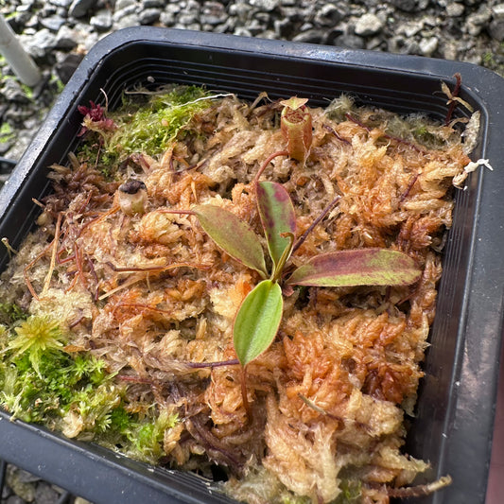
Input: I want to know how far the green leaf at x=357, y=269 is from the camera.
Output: 13.1 cm
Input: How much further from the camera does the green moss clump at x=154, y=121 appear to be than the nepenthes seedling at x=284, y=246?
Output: 2.6 cm
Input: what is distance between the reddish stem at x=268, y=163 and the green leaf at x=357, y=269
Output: 3.3 cm
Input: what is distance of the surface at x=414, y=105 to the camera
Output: 15.5 cm
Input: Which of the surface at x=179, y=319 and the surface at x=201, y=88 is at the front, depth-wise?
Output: the surface at x=179, y=319
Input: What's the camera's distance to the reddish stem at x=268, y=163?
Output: 15.1 cm
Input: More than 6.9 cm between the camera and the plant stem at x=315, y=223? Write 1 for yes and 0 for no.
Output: 1
